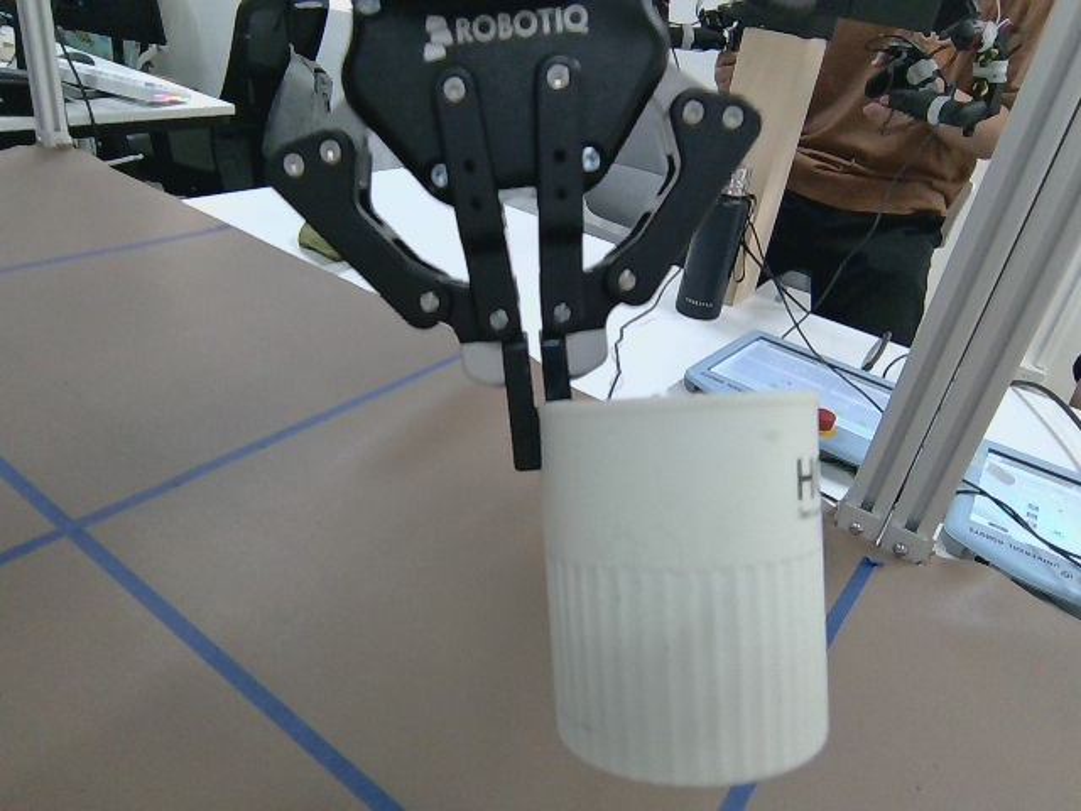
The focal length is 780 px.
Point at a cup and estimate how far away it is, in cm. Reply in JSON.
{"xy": [683, 593], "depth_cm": 18.3}
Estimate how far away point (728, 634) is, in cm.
18.3
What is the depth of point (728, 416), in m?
0.18
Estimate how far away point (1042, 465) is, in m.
0.87
